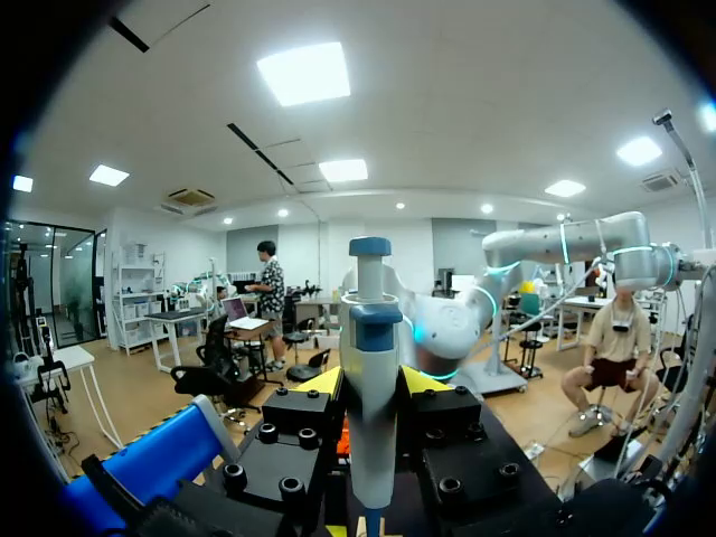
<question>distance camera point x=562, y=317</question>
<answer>2.702m</answer>
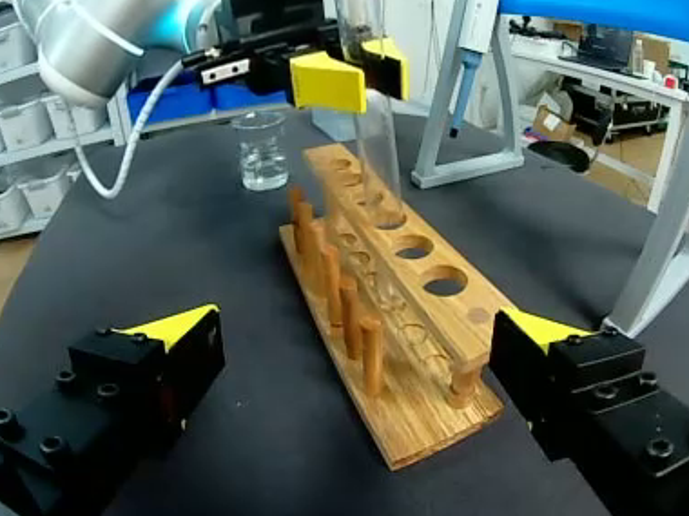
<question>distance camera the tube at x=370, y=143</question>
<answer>0.191m</answer>
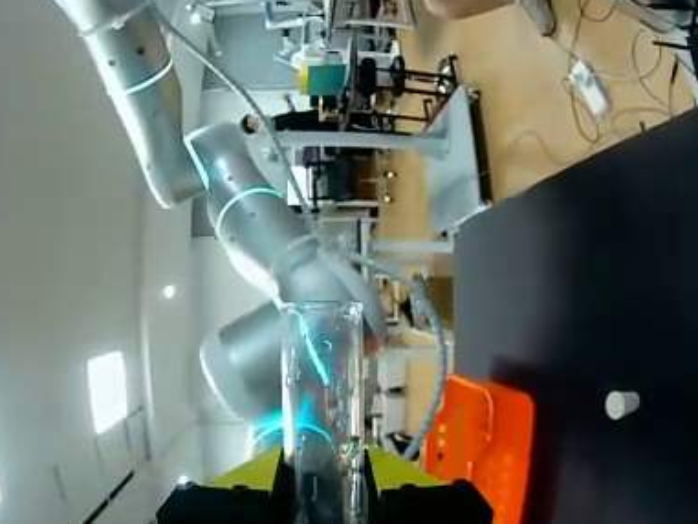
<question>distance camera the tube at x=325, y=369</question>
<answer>0.098m</answer>
